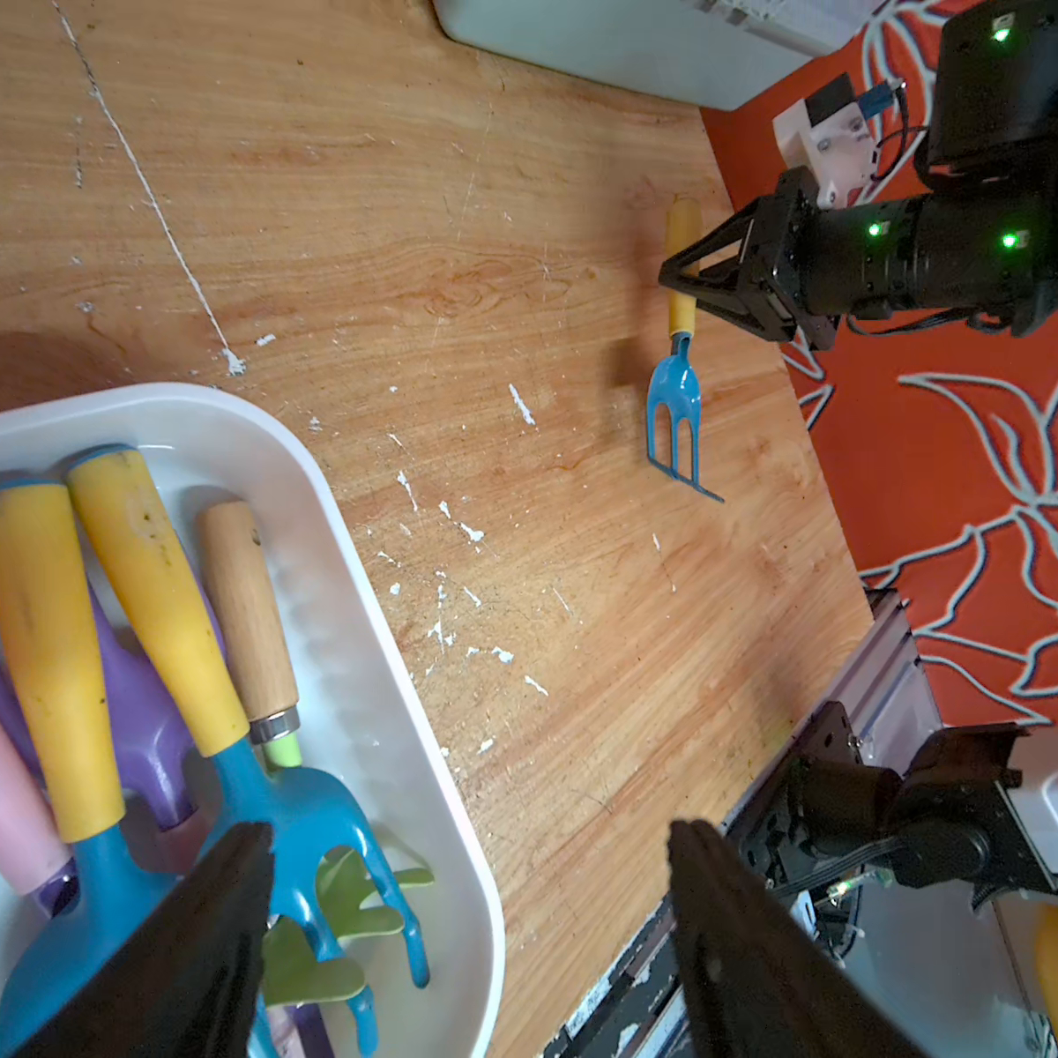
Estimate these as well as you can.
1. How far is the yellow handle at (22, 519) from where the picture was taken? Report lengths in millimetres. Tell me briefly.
Relative to the camera, the yellow handle at (22, 519) sits at a depth of 174 millimetres.
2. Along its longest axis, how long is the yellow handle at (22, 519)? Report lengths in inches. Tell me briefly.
The maximum extent of the yellow handle at (22, 519) is roughly 3.9 inches.
